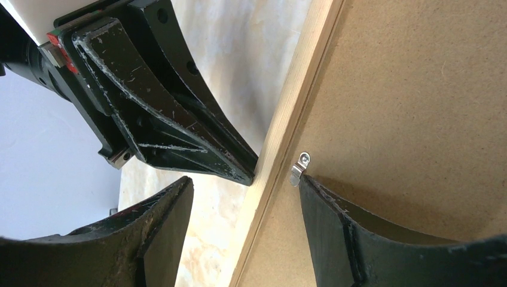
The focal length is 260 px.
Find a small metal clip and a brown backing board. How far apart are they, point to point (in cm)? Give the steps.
Small metal clip: pixel (300, 167), depth ~ 16.3 cm
Brown backing board: pixel (402, 131), depth ~ 11.8 cm
Difference in the image plane ~ 4.4 cm
Depth difference = 16.3 - 11.8 = 4.5 cm
Straight-line distance = sqrt(difference in the image plane**2 + depth difference**2) = sqrt(4.4**2 + 4.5**2) = 6.3 cm
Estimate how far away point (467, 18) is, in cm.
9.9
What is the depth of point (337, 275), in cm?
8.8
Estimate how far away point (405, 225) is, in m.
0.116
